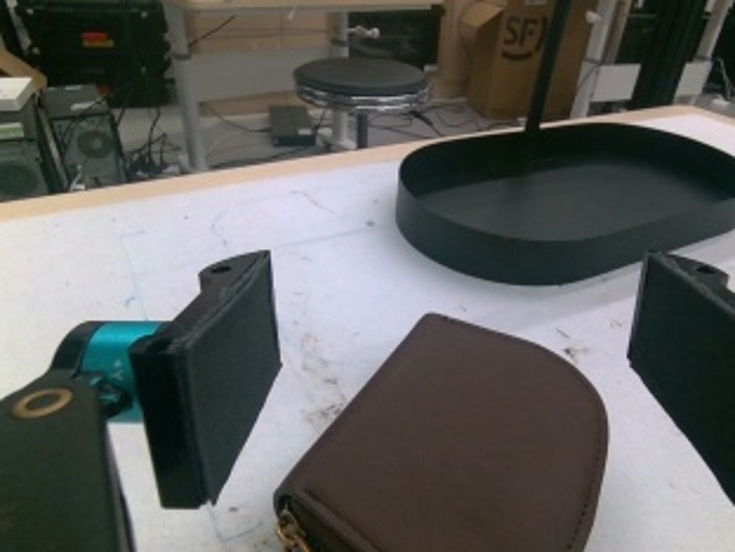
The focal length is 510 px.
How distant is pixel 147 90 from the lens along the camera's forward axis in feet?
7.922

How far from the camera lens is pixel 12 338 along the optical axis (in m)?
0.245

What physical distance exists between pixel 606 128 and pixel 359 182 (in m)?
0.236

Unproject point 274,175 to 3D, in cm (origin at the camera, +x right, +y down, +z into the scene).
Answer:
(-7.1, -7.7, 40.4)

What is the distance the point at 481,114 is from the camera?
2744 millimetres

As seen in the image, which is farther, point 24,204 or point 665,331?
point 24,204

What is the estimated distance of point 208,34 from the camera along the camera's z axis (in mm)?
1798

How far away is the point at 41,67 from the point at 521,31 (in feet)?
7.189

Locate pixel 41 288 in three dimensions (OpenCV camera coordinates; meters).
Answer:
(-0.167, 0.007, 0.276)

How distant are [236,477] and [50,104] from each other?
1.612 m

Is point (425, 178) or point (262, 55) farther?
point (262, 55)

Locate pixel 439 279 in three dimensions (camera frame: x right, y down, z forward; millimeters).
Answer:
(42, 2, 292)

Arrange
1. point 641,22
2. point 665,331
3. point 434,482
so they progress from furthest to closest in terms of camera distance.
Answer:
point 641,22 > point 434,482 > point 665,331

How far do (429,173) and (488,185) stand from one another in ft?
0.167

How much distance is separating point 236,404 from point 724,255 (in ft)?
1.160

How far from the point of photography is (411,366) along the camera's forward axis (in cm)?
19.1

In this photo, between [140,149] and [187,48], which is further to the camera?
[140,149]

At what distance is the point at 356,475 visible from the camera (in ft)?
0.502

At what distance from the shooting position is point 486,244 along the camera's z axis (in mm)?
280

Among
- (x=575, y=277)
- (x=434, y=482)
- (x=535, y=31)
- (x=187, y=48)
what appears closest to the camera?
(x=434, y=482)

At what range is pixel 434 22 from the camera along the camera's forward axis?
2.812 meters

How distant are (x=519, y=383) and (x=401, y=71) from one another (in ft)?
3.777

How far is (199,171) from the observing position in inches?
70.78
